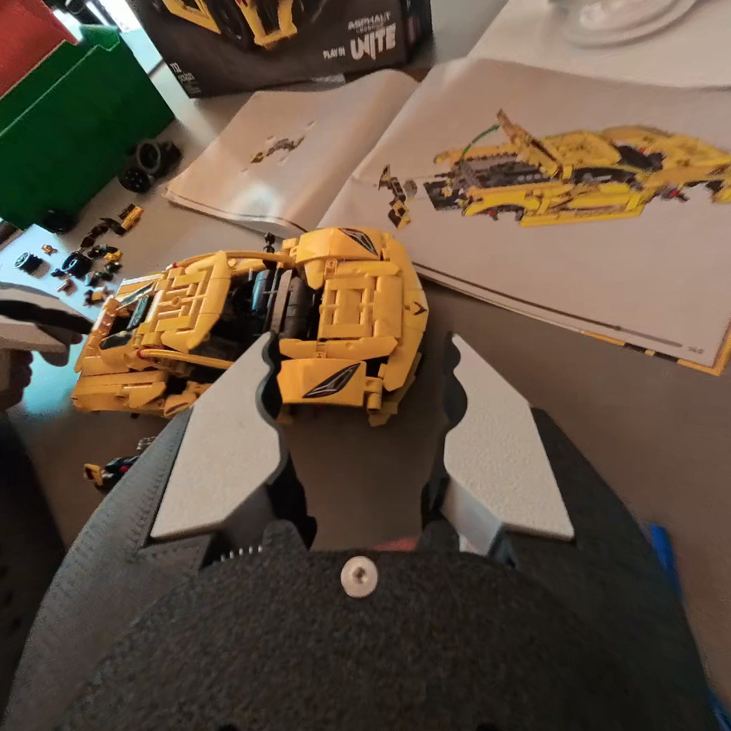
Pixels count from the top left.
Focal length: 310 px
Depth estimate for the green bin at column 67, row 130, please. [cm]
41.4
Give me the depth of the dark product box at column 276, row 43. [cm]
36.0
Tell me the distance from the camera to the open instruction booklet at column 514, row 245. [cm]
19.9
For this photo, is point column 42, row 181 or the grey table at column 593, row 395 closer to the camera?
grey table at column 593, row 395
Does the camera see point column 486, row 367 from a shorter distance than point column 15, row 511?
yes
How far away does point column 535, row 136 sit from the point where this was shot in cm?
22.3
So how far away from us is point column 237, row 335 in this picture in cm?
19.8
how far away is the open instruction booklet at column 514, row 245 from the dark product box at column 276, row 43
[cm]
39.5
